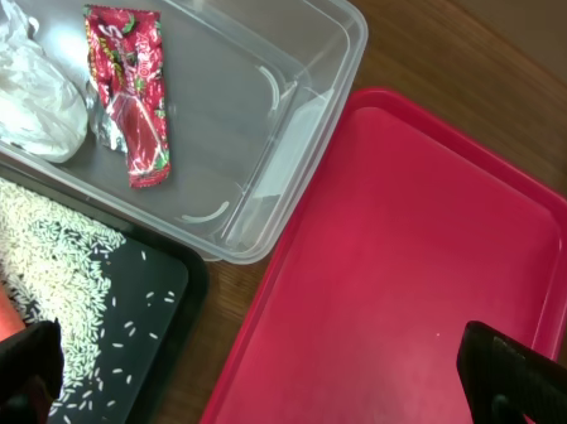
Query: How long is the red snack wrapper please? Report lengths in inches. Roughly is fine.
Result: around 5 inches
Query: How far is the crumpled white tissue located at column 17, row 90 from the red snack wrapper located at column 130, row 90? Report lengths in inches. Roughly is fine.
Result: around 3 inches
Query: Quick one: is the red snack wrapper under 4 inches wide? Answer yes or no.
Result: yes
